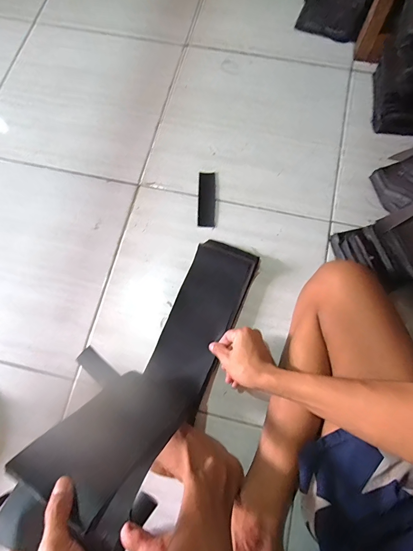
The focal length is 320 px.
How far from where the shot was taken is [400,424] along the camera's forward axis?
1.164 ft

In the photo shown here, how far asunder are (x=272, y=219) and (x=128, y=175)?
1.030ft

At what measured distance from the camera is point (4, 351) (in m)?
0.580

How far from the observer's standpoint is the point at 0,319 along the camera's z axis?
1.953 ft

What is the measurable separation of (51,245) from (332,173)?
586mm

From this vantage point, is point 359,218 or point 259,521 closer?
point 259,521

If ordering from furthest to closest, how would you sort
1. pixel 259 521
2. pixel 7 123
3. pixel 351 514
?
pixel 7 123
pixel 259 521
pixel 351 514

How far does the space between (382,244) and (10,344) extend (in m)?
0.674

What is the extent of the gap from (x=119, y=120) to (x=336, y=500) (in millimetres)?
785

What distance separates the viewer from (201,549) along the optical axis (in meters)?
0.297

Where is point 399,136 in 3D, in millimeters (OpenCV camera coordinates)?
(413, -297, 683)

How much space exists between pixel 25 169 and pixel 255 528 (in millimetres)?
773

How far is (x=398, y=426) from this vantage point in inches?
13.99

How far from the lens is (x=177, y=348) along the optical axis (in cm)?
54.9

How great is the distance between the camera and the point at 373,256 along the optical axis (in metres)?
0.543

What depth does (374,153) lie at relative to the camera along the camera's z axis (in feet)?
2.207

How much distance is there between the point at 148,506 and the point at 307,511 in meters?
0.241

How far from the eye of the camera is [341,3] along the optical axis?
67.9 centimetres

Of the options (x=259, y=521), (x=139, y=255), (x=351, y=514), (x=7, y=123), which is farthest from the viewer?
(x=7, y=123)

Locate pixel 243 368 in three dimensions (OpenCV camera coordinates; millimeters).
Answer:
(54, 137, 472)

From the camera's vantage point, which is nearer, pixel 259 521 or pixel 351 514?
pixel 351 514

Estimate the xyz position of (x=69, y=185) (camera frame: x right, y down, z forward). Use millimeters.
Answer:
(-286, -188, 665)
